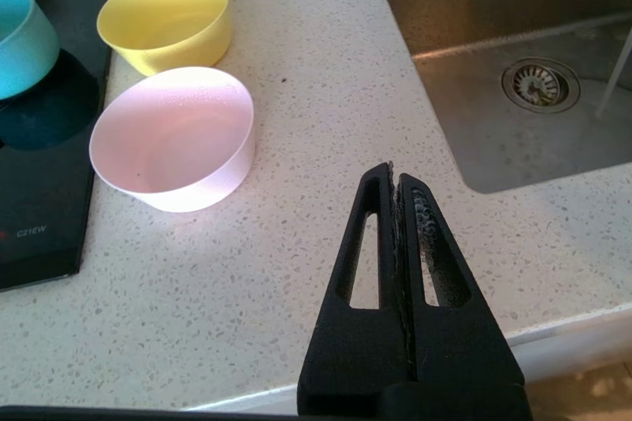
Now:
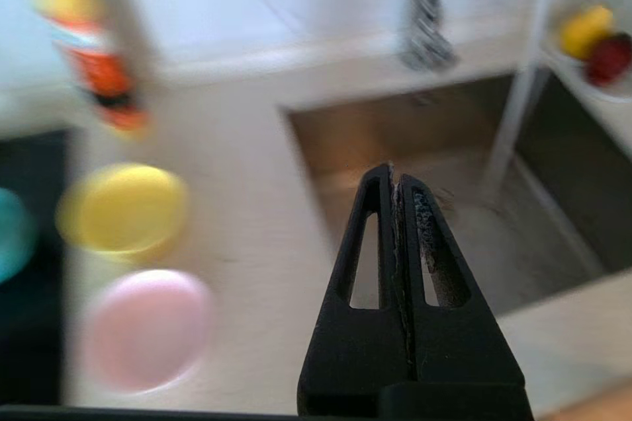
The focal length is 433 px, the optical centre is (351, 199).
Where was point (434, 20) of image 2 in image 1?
out of view
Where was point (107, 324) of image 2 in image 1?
[131, 130]
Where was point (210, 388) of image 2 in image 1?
[249, 210]
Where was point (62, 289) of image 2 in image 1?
[90, 101]
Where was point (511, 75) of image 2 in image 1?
out of view
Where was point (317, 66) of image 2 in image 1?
out of view
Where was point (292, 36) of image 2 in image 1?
out of view
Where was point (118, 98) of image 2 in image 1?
out of view
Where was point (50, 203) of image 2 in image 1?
[87, 24]
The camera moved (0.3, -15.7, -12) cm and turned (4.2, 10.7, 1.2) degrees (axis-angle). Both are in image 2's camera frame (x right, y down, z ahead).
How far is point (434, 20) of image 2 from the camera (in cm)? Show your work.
Same point in image 1: out of view, so can't triangulate
Depth ≈ 69.0 cm
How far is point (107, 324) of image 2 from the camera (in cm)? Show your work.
Same point in image 1: (131, 130)
Lens distortion: small
Corrected for the turn = (131, 130) rotated by (-4.2, -10.7, -1.2) degrees = (19, 162)
Shift in y = 162 - 324 = -162 px
Pixels from centre = 162 - 199 = -37 px
Depth = (focal length · move down - pixels from centre · move ahead) / shift = (433 · (-15.7) - (-37) · (-12)) / (-162) = (-6798.1 - 444) / (-162) = -7242.1 / (-162) = 44.7 cm
